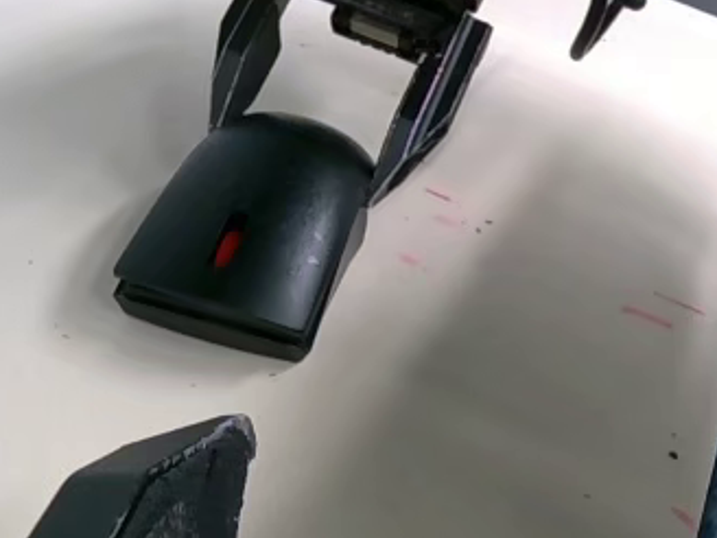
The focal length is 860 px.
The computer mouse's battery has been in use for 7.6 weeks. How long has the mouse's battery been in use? 7.6 weeks
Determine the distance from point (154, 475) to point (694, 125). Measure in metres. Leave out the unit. 0.477
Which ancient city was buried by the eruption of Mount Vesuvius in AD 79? Pompeii was buried by the eruption of Mount Vesuvius in AD 79.
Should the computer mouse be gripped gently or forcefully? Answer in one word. Gently
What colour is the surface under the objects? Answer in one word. White
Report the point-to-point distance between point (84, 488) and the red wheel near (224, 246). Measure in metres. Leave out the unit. 0.187
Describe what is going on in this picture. A robot gripper with two dark fingers is at one end of a computer mouse resting on a pale surface. The surface has a few reddish streaks and small dark specks on it. Part of another dark, worn-edged piece shows at the bottom of the view.
